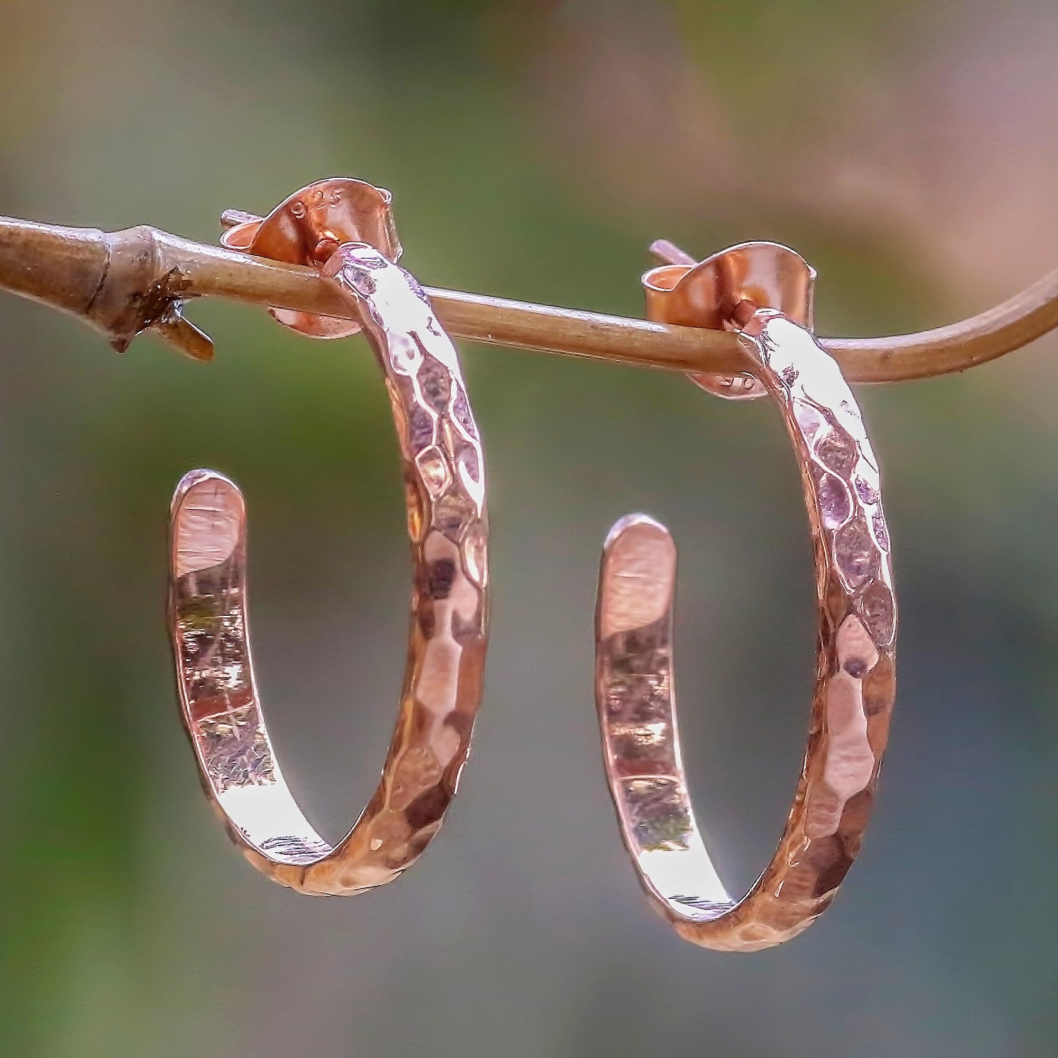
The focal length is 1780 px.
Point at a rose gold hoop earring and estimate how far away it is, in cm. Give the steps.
Location: (839, 624)
Edges: (733, 947), (781, 248)
Size in the image = √((781 - 733)² + (947 - 248)²) = 701 px
Actual size ≈ 2.4 cm
Depth = focal length · actual size / size in the image = 1780 · 2.4 / 701 = 6.1 cm
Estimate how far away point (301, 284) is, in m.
0.06
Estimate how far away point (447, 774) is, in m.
0.06
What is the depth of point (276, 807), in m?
0.07
